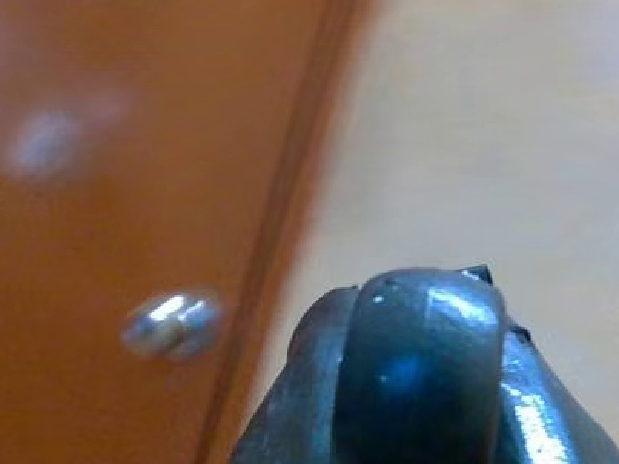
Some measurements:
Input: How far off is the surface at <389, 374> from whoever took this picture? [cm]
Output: ~5.7 cm
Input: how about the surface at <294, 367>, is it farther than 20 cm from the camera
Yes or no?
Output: No
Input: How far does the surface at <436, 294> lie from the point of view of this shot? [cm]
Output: ~6.3 cm
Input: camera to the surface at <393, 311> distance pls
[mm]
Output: ~62 mm
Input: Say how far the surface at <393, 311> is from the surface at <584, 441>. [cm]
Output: ~2.5 cm
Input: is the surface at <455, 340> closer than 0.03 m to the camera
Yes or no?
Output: No
